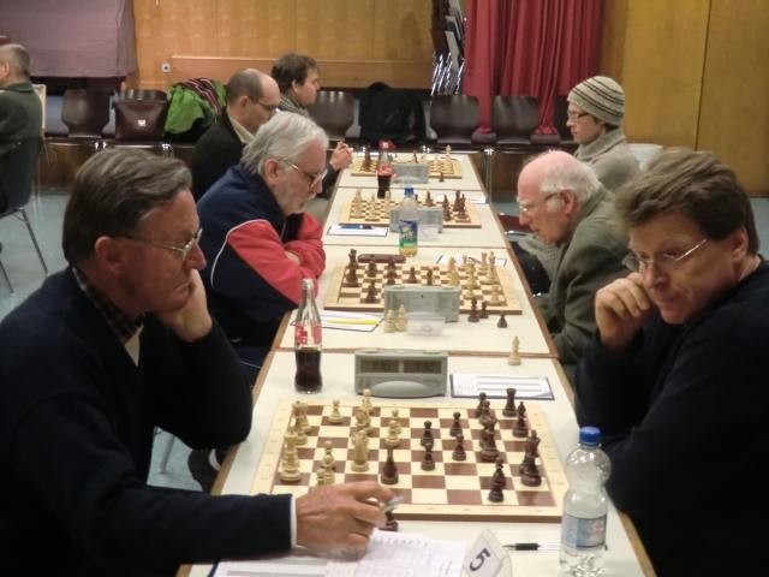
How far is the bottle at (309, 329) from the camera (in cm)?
222.1
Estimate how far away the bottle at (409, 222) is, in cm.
353.4
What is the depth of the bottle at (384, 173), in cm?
463.1
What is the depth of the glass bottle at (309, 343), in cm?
222.1
